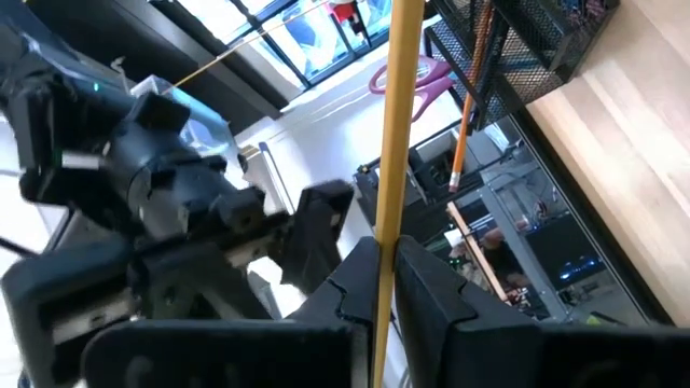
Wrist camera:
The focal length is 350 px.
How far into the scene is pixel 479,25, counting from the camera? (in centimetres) ~32 cm
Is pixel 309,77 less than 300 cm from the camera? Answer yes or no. no
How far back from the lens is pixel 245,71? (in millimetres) ~4306 mm
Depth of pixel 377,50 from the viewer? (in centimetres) ~509 cm
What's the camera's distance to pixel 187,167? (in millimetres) ~196 mm
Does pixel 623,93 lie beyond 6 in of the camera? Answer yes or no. yes
